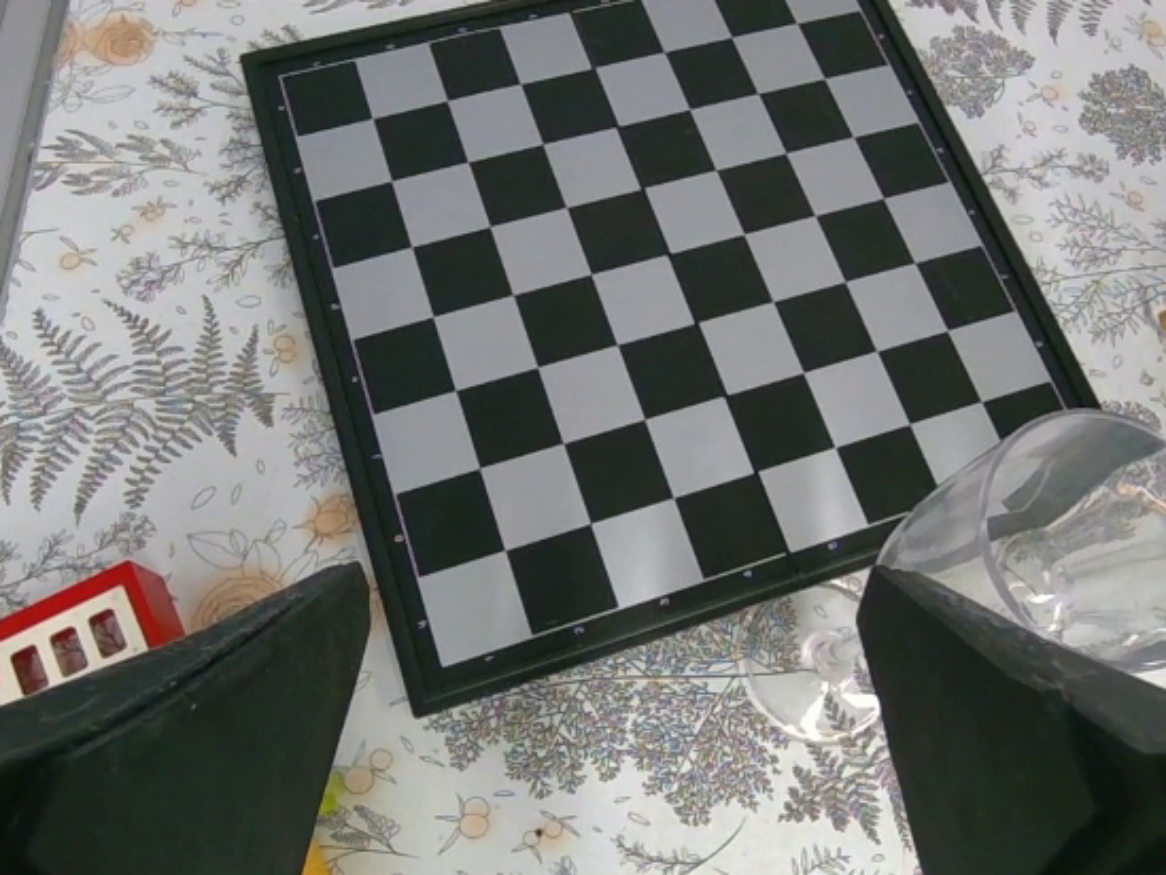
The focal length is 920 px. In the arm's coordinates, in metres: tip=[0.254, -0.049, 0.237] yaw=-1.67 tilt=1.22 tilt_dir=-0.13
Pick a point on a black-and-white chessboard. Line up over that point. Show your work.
Black-and-white chessboard: at (682, 330)
Where the gripper would land: (570, 716)
Offset right in the image: about 0.044 m
Offset up in the image: about 0.160 m
Image right, in the arm's axes = (cos(yaw), sin(yaw)) = (cos(-1.67), sin(-1.67)) = (-0.099, -0.995)
Image up, in the arm's axes = (-sin(yaw), cos(yaw)) = (0.995, -0.099)
Move = offset right * image right + offset up * image up = 0.044 * (-0.099, -0.995) + 0.160 * (0.995, -0.099) = (0.155, -0.060) m
New position = tip + move = (0.254, -0.049) + (0.155, -0.060) = (0.409, -0.109) m
Distance to move = sqrt(0.155^2 + (-0.060)^2) = 0.166 m
Lined up already (within 0.02 m)? 0.166 >= 0.02, so no
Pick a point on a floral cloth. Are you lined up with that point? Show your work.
Floral cloth: at (589, 822)
Where the gripper would land: (570, 716)
Offset right in the image: about 0.008 m
Offset up in the image: about -0.040 m
Image right, in the arm's axes = (cos(yaw), sin(yaw)) = (cos(-1.67), sin(-1.67)) = (-0.099, -0.995)
Image up, in the arm's axes = (-sin(yaw), cos(yaw)) = (0.995, -0.099)
Move = offset right * image right + offset up * image up = 0.008 * (-0.099, -0.995) + (-0.040) * (0.995, -0.099) = (-0.041, -0.004) m
New position = tip + move = (0.254, -0.049) + (-0.041, -0.004) = (0.213, -0.053) m
Distance to move = sqrt((-0.041)^2 + (-0.004)^2) = 0.041 m
Lined up (within 0.02 m)? 0.041 >= 0.02, so no
